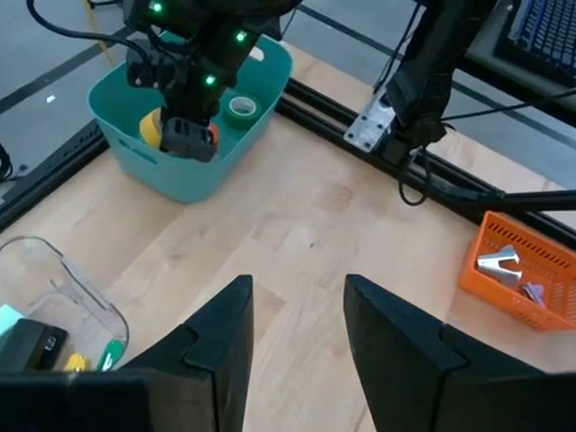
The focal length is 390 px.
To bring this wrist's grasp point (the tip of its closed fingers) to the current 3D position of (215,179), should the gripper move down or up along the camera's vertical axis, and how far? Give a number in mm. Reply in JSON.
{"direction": "up", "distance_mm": 70}

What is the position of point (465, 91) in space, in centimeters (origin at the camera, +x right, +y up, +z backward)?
(92.8, 65.4, -211.2)

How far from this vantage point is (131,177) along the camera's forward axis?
55.6 centimetres

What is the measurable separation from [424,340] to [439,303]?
1.696 feet

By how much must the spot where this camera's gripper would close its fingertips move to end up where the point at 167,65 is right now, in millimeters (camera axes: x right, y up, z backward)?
(-128, 177, -286)

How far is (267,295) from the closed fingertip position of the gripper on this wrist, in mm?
398

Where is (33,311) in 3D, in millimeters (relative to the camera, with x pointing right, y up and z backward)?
(-296, -111, -427)

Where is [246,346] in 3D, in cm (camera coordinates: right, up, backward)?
(-0.9, -2.9, -8.7)

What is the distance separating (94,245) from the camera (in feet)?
1.599

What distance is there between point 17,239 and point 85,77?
1.663 metres

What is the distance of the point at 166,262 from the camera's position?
495 millimetres

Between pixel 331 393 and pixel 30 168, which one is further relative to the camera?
pixel 30 168

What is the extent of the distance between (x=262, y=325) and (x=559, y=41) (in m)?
0.810

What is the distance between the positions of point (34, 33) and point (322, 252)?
2.201 metres

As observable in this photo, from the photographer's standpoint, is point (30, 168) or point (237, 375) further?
point (30, 168)

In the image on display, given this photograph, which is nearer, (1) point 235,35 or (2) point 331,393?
(1) point 235,35

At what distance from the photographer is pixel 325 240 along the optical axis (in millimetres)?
562

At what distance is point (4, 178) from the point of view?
1.428m

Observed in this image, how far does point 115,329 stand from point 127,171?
219mm

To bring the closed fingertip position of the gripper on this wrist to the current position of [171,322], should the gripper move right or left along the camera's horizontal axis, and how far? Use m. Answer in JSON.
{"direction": "left", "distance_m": 0.143}

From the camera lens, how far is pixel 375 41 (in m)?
2.414

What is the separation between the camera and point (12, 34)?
1.901 meters

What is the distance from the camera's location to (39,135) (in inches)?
62.67

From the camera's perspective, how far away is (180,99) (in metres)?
0.415

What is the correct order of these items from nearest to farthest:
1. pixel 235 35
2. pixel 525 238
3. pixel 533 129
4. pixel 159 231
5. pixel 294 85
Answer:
pixel 235 35, pixel 159 231, pixel 525 238, pixel 294 85, pixel 533 129

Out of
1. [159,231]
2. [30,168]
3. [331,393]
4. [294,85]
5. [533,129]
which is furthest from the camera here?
[533,129]

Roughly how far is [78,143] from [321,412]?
19.38 inches
